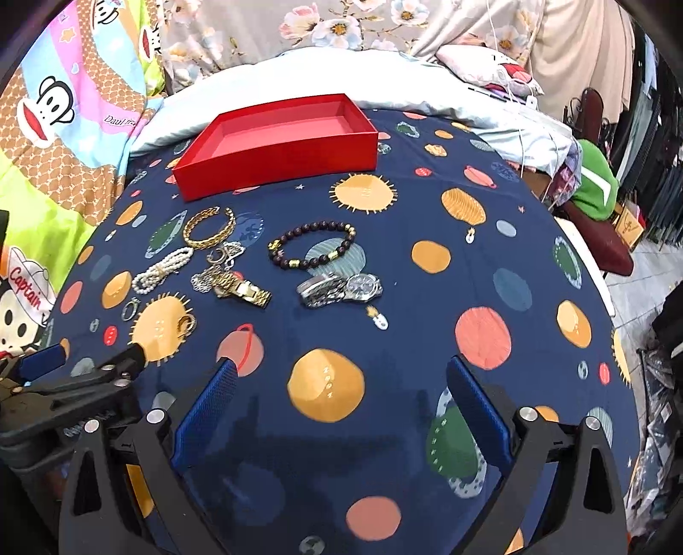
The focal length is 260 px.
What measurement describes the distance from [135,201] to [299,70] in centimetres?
78.3

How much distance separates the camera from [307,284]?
0.183 m

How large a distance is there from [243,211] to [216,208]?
0.118ft

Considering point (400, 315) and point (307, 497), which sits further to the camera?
point (400, 315)

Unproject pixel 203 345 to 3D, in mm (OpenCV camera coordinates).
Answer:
(-102, 42, 172)

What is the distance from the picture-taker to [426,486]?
0.115 metres

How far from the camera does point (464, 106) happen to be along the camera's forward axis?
1.409 feet

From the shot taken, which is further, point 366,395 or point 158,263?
point 158,263

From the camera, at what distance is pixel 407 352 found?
166 mm

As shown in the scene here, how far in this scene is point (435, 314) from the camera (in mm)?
182

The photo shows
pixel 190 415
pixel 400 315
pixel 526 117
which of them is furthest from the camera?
pixel 526 117

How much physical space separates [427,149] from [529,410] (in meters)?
0.373

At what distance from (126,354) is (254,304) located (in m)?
0.103

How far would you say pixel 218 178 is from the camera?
26.2cm

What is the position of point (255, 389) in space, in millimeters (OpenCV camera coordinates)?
(-56, 65, 154)

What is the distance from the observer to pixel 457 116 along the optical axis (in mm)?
436

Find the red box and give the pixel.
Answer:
[278,141]

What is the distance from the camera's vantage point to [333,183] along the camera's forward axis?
27.6cm
